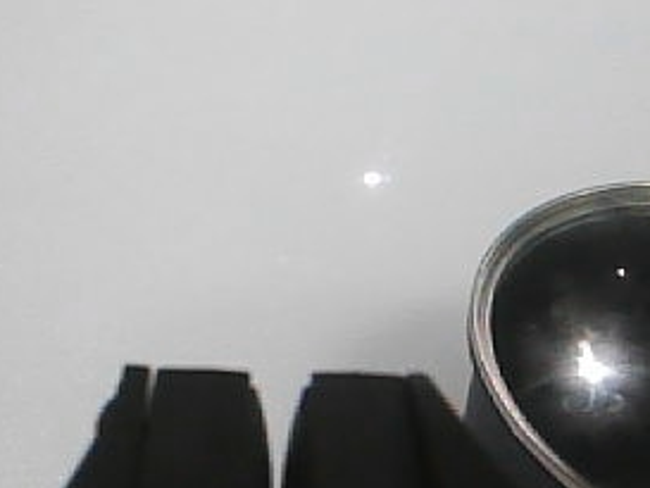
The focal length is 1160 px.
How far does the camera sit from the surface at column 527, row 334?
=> In camera coordinates, the surface at column 527, row 334 has a depth of 14.3 inches.
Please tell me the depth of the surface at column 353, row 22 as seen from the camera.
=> Relative to the camera, the surface at column 353, row 22 sits at a depth of 26.8 inches.
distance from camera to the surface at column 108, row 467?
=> The distance between the camera and the surface at column 108, row 467 comes out to 3.9 inches.
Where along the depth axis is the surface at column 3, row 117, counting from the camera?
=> The depth at the surface at column 3, row 117 is 22.9 inches.
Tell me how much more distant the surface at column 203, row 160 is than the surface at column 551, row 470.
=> The depth gap between the surface at column 551, row 470 and the farther surface at column 203, row 160 is 9.5 inches.
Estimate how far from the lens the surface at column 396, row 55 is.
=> The depth of the surface at column 396, row 55 is 25.8 inches.
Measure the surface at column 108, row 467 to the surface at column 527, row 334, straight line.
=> The estimated distance from the surface at column 527, row 334 to the surface at column 108, row 467 is 10.9 inches.
